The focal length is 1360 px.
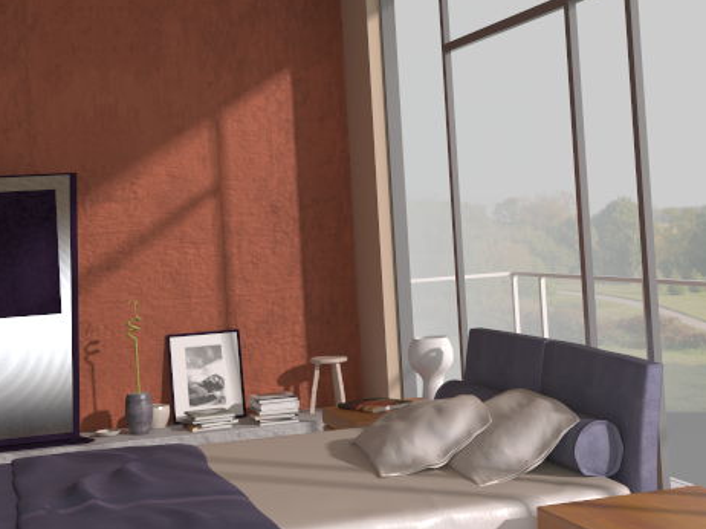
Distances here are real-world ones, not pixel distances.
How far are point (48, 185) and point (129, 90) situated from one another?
892 mm

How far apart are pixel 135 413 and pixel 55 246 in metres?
1.10

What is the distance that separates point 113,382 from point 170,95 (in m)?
1.84

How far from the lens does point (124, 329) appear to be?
8593 mm

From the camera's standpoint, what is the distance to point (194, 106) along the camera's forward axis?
8687 millimetres

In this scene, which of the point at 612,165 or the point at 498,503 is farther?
the point at 612,165

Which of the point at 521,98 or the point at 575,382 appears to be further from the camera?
the point at 521,98

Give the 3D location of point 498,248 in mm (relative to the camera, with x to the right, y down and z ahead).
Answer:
(2783, -308, 25801)

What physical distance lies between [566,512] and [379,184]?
4534 mm

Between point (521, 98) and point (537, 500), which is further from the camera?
point (521, 98)

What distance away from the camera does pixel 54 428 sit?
8013mm

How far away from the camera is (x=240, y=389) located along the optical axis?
28.6 ft

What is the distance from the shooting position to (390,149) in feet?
27.6

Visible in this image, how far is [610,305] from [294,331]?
55.5 feet

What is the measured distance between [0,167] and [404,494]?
4710mm

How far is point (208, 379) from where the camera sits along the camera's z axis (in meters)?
8.68

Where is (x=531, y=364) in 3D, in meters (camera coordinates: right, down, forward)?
(0.71, 0.40, 5.42)

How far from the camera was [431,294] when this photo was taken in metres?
26.4

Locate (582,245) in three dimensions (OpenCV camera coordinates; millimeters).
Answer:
(998, -83, 5860)

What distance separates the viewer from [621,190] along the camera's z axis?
24.8m

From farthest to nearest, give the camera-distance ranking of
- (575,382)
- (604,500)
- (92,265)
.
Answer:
1. (92,265)
2. (575,382)
3. (604,500)

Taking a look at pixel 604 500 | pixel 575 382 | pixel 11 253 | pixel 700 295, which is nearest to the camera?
pixel 604 500

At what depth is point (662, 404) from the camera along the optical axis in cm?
541
